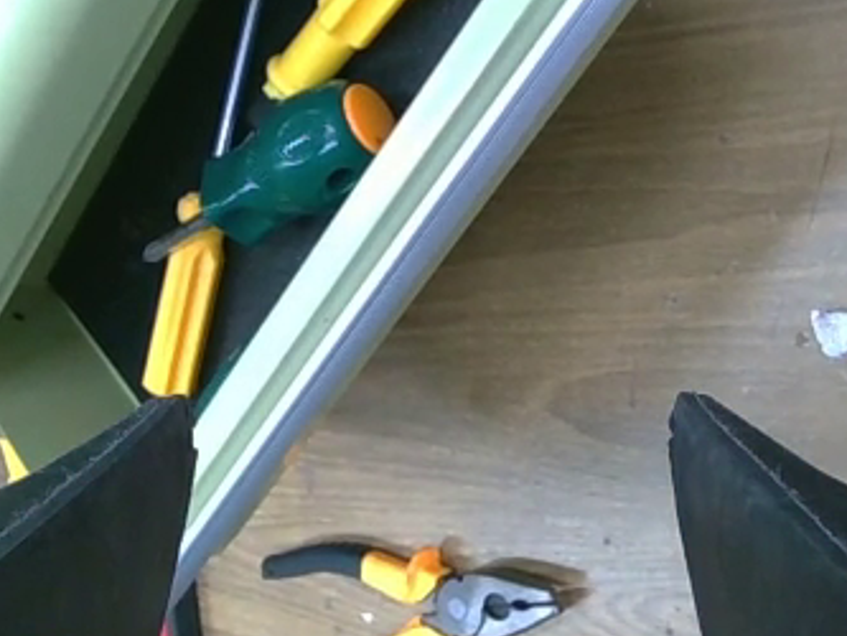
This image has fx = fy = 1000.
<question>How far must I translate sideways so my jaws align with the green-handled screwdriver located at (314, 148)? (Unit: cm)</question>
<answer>left: 3.5 cm</answer>
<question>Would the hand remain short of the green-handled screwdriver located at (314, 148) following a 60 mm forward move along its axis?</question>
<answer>yes</answer>
